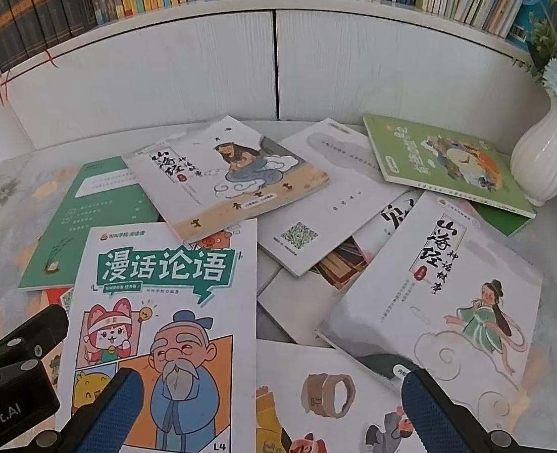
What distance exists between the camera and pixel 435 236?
10.99 inches

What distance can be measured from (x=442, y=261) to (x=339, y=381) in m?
0.146

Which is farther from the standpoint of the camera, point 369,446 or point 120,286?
point 120,286

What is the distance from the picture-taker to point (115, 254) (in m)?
0.256

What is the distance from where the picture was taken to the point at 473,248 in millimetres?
269

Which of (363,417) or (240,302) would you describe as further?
(240,302)

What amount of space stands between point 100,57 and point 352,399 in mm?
521

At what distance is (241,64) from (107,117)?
240 millimetres

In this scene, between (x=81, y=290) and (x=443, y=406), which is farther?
(x=81, y=290)

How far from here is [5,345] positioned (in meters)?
0.079

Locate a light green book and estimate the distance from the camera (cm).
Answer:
(444, 162), 35.6 cm

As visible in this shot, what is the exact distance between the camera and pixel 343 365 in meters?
0.207

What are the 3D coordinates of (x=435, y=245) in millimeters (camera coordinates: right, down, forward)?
(149, 14, 271)

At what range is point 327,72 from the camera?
0.389 m

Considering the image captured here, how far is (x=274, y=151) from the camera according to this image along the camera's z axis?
1.202 feet

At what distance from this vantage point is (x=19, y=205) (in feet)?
1.206

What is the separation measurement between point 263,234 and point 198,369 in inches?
5.22

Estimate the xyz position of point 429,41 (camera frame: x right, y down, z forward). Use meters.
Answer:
(0.196, -0.254, 0.324)
